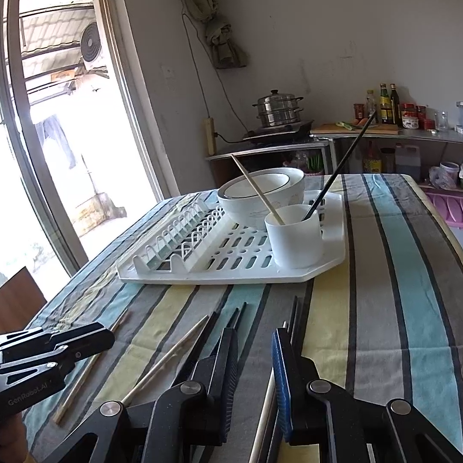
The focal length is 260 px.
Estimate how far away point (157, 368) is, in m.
0.25
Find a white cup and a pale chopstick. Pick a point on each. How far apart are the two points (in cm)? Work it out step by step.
White cup: at (295, 241), depth ≈ 30.5 cm
Pale chopstick: at (195, 328), depth ≈ 29.2 cm
Difference in the image plane ≈ 15.3 cm
Depth difference = 30.5 - 29.2 = 1.3 cm
Straight-line distance = √(difference in the image plane² + depth difference²) = √(15.3² + 1.3²) = 15.4 cm
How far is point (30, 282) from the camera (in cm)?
75.9
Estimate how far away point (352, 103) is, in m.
1.28
